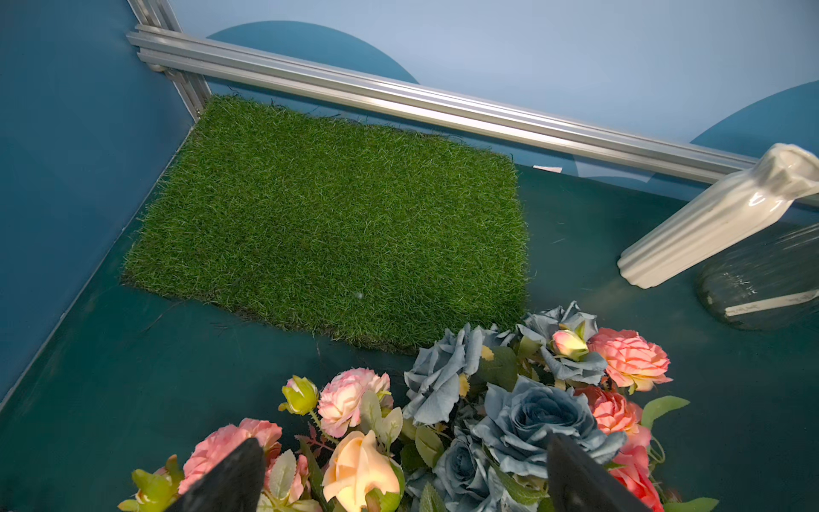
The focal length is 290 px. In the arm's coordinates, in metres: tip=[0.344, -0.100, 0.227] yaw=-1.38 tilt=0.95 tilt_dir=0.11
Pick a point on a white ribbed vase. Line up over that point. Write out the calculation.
White ribbed vase: at (723, 226)
Where the gripper would land: (382, 438)
Error right in the picture ≈ 0.330 m
Error up in the picture ≈ 0.174 m
Picture right, in the arm's axes = (cos(yaw), sin(yaw)) = (cos(-1.38), sin(-1.38)) = (0.190, -0.982)
Picture up, in the arm's axes = (-sin(yaw), cos(yaw)) = (0.982, 0.190)
Move = error right × picture right + error up × picture up = 0.330 × (0.190, -0.982) + 0.174 × (0.982, 0.190) = (0.234, -0.291) m
New position = tip + move = (0.344, -0.100) + (0.234, -0.291) = (0.578, -0.391) m
Distance to move = √(0.234² + (-0.291)²) = 0.373 m
Lined up already (within 0.02 m)? 0.373 ≥ 0.02, so no
